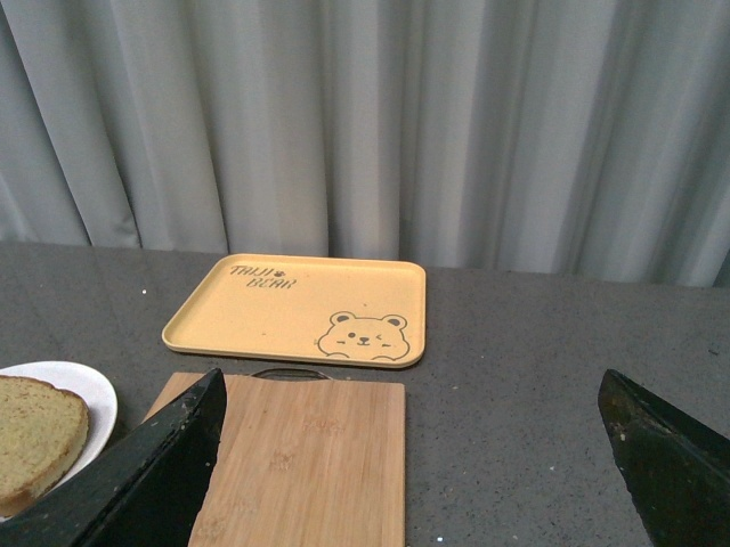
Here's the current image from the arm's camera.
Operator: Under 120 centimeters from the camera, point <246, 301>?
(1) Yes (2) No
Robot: (1)
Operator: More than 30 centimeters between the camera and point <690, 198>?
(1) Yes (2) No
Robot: (1)
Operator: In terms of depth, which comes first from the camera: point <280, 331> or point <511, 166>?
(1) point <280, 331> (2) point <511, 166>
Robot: (1)
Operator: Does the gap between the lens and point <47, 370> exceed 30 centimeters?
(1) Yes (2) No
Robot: (1)
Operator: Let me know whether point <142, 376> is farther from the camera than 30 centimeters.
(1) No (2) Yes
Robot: (2)
